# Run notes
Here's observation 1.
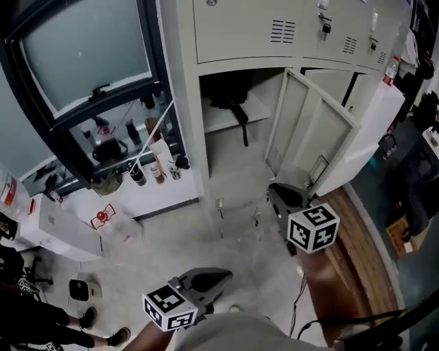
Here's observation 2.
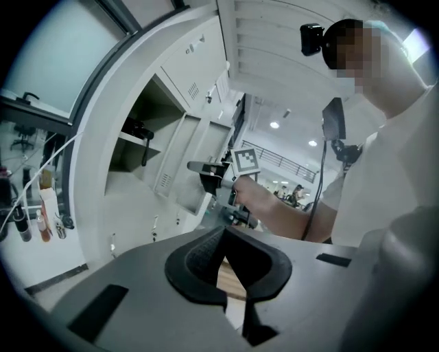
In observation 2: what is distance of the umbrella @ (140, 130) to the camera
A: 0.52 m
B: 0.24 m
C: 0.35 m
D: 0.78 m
C: 0.35 m
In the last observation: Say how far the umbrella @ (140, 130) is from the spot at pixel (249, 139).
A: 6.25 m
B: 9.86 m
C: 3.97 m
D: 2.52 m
A: 6.25 m
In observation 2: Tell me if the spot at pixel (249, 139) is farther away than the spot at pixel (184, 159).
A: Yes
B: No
A: Yes
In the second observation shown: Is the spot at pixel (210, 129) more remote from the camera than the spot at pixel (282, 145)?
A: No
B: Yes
A: No
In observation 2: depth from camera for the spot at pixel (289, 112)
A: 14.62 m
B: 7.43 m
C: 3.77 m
C: 3.77 m
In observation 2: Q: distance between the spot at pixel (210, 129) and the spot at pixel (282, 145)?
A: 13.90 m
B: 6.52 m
B: 6.52 m
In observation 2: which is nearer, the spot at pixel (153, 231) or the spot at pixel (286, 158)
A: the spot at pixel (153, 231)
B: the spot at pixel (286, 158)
A: the spot at pixel (153, 231)
